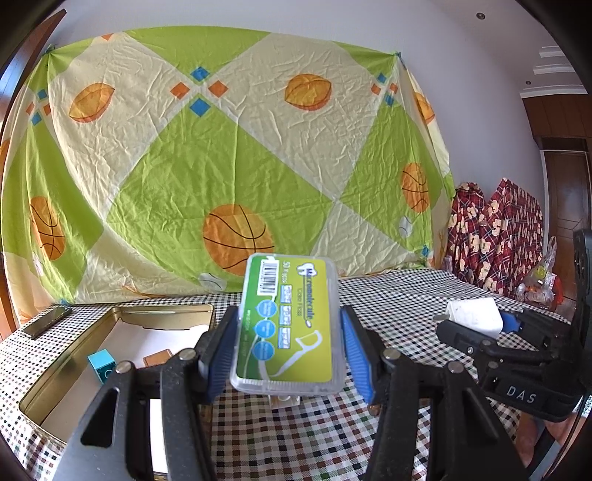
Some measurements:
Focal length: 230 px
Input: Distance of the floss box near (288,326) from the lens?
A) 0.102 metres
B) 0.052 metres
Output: A
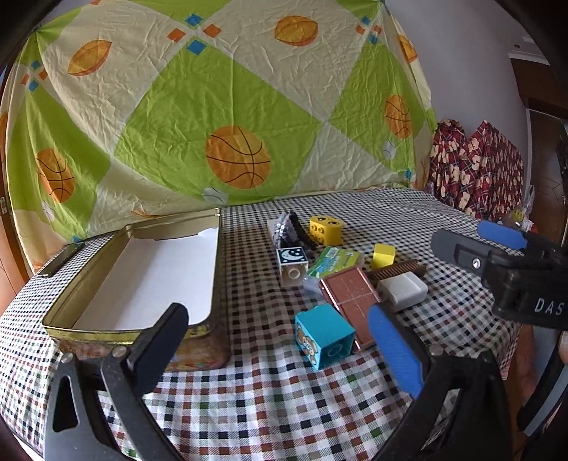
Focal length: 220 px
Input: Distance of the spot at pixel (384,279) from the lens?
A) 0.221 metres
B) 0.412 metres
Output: A
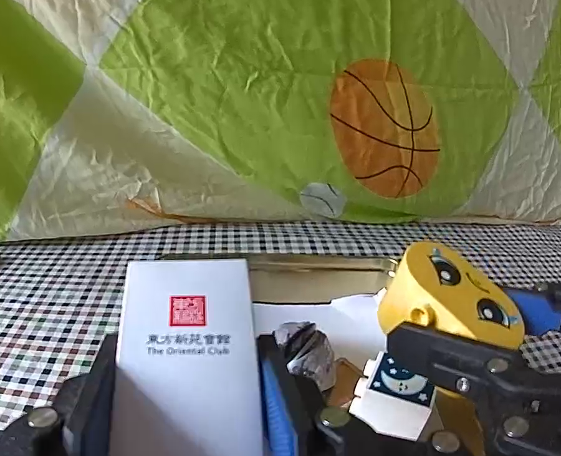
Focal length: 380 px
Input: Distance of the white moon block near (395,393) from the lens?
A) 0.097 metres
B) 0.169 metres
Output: B
